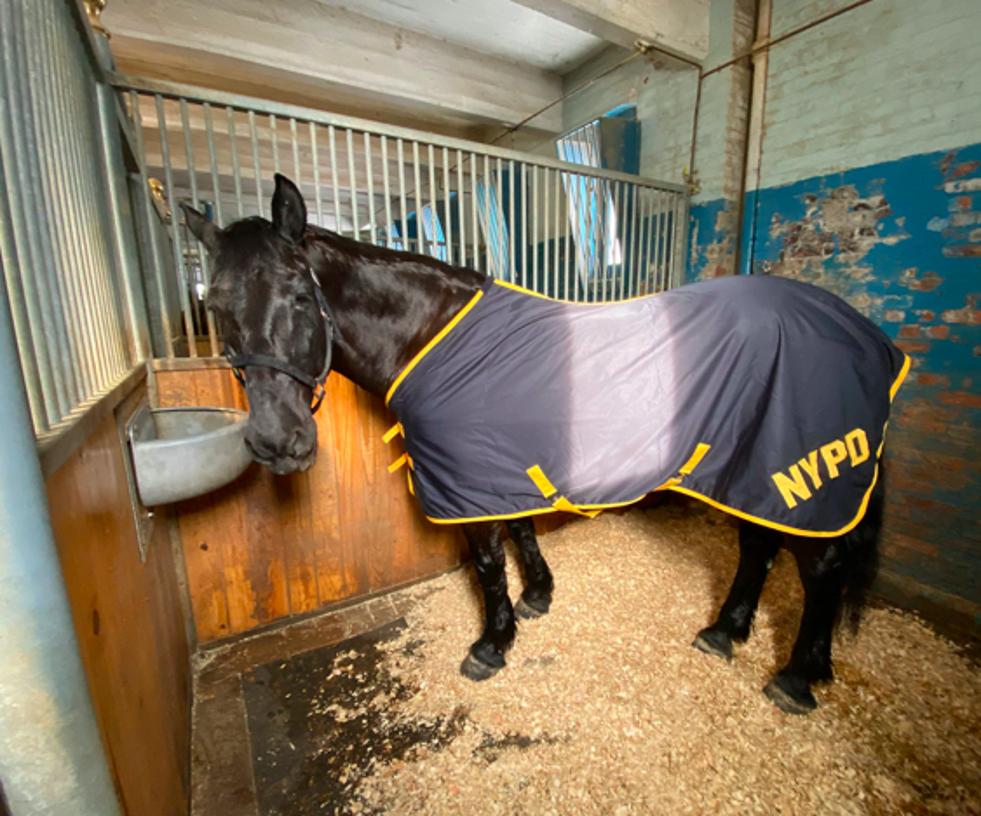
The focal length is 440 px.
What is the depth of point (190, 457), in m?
1.221
